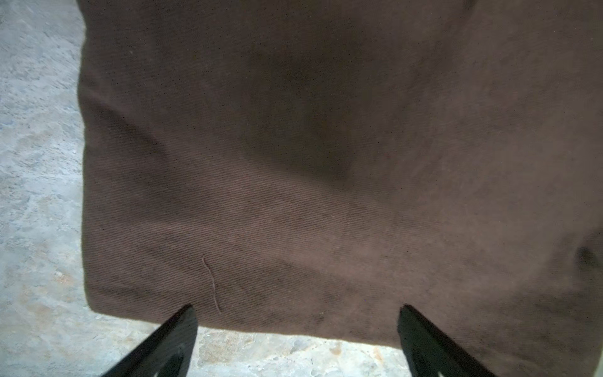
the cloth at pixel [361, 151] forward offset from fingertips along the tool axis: 69 mm.
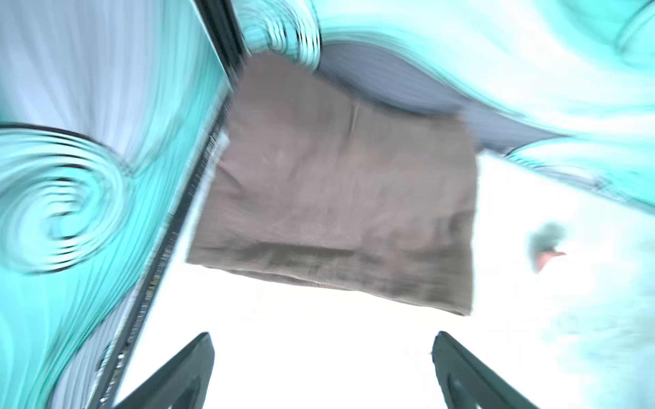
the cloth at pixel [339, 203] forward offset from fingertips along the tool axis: 201 mm.
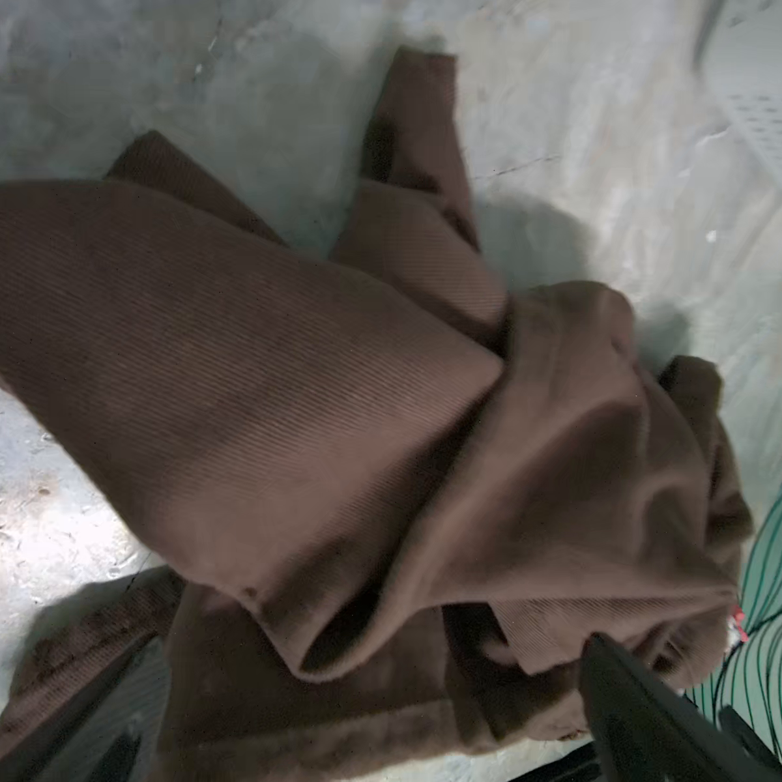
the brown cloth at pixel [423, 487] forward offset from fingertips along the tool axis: 63 mm.
